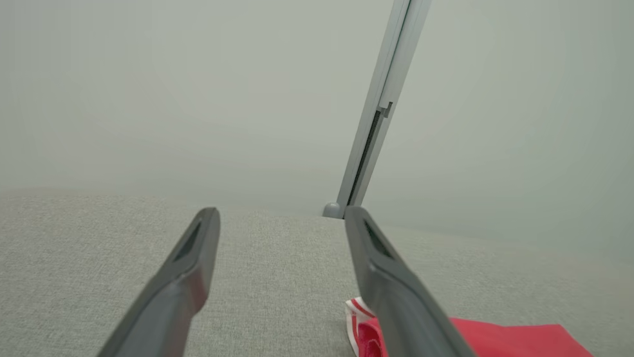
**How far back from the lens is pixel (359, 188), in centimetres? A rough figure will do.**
79

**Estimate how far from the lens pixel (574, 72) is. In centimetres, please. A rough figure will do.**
73

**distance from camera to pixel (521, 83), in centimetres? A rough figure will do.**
72

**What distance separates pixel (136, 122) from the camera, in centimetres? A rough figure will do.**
65

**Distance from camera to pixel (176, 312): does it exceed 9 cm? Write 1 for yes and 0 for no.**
0

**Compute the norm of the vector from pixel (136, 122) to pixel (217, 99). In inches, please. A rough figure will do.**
7

